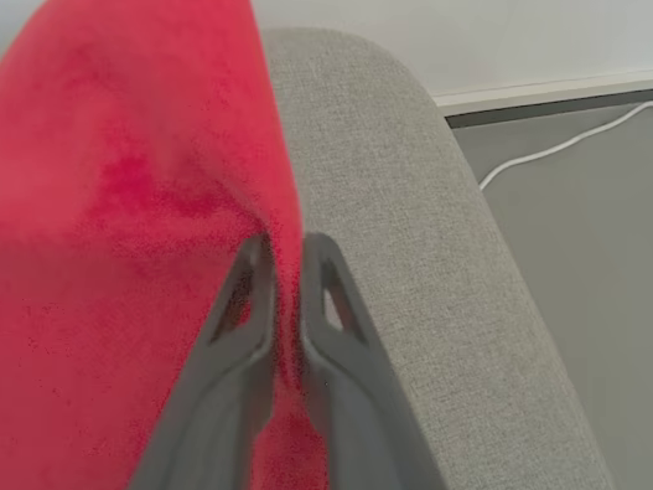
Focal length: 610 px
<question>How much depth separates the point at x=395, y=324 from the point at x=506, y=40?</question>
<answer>Measured from the camera, the point at x=506, y=40 sits behind the point at x=395, y=324 by 11.1 inches.</answer>
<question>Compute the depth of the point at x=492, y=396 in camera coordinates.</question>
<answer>The distance from the camera to the point at x=492, y=396 comes out to 12.1 inches.</answer>
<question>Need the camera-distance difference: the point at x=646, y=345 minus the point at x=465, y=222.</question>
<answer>The additional distance from the camera to the point at x=646, y=345, beyond the point at x=465, y=222, is 12.1 inches.</answer>
